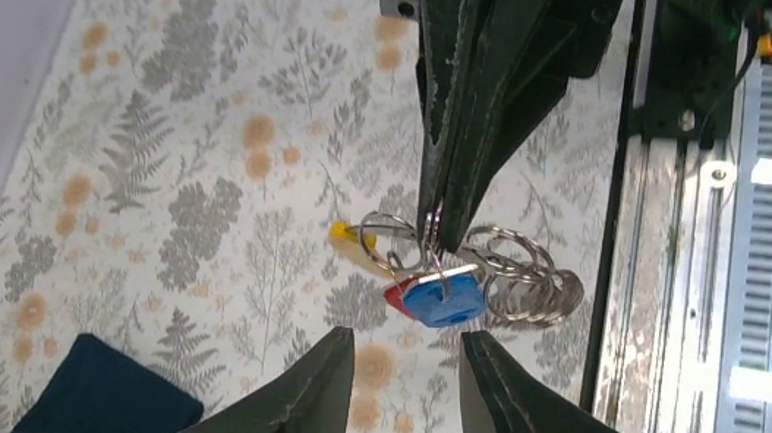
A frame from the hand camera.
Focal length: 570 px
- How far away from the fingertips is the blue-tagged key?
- 0.028 m
